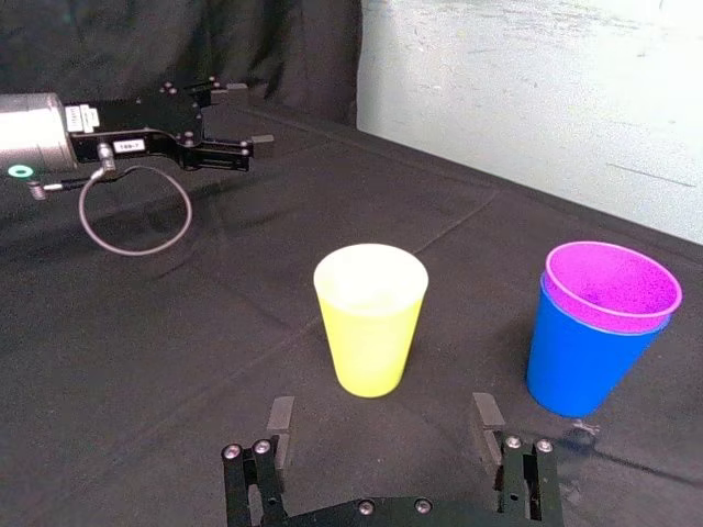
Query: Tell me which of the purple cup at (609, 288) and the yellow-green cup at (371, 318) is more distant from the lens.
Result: purple cup
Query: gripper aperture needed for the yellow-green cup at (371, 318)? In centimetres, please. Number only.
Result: 5.6
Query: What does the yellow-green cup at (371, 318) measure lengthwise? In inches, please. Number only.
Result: 3.7
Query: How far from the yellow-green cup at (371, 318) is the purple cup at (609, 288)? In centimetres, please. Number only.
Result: 15.0
